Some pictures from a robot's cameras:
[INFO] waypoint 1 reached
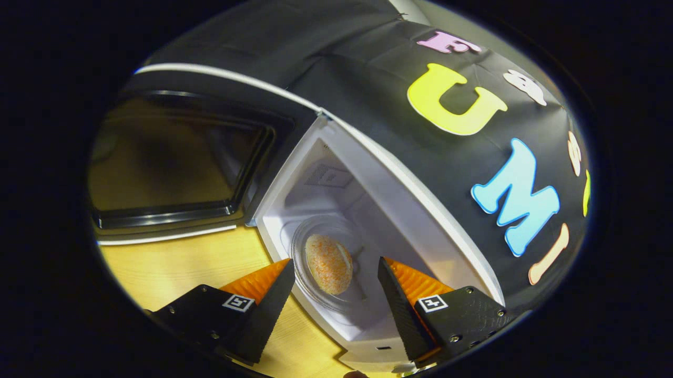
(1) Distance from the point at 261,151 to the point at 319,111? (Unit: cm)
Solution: About 8.6 cm
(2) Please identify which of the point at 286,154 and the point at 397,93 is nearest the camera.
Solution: The point at 286,154
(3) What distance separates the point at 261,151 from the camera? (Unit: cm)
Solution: About 17.5 cm
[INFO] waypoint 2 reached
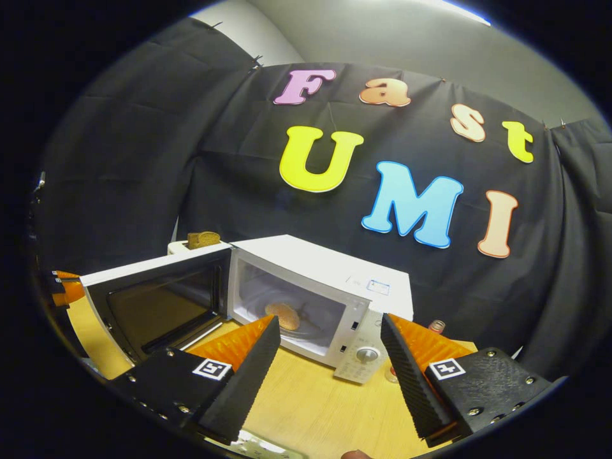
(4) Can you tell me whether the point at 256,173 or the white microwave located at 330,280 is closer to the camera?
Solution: The white microwave located at 330,280
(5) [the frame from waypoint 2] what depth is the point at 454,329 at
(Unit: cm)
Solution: About 56.6 cm
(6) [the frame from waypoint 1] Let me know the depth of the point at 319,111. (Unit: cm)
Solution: About 17.4 cm
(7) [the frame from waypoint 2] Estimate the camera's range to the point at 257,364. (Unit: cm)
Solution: About 8.7 cm
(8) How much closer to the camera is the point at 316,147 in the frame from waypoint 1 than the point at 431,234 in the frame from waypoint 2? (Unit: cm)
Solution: 44.0 cm
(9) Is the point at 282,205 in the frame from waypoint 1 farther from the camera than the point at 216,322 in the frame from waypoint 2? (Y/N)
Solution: N
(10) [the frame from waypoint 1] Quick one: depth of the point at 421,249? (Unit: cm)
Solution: About 11.5 cm
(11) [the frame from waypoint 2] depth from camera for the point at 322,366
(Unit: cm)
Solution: About 38.6 cm
